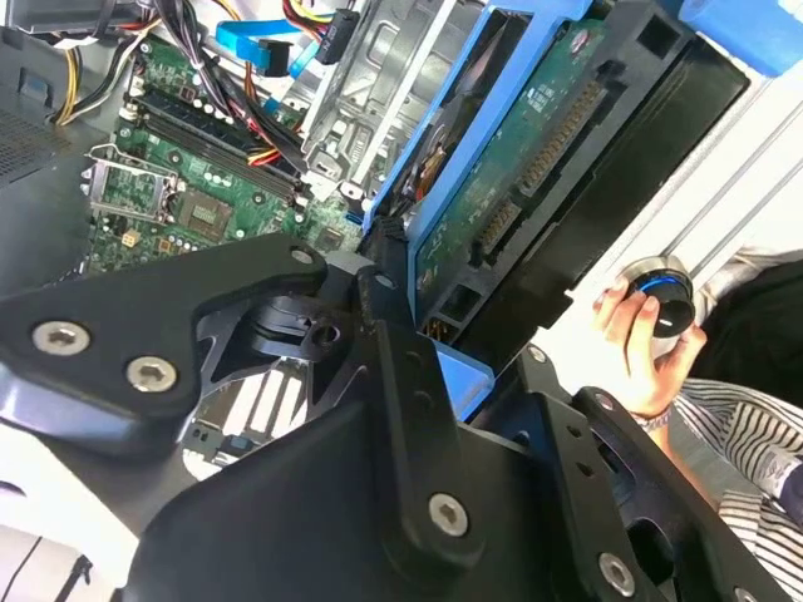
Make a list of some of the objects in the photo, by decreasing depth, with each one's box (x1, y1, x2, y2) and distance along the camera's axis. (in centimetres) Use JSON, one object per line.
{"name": "green circuit board", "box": [88, 38, 361, 273], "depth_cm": 44.0}
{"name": "black cable bundle", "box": [73, 38, 136, 113], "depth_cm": 38.9}
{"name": "blue flat cable", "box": [289, 41, 320, 79], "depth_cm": 33.6}
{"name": "black cable bundle", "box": [156, 0, 307, 172], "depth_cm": 30.2}
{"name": "blue plastic drive bracket", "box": [433, 341, 494, 421], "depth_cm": 11.8}
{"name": "green circuit board", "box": [415, 20, 605, 315], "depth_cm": 11.0}

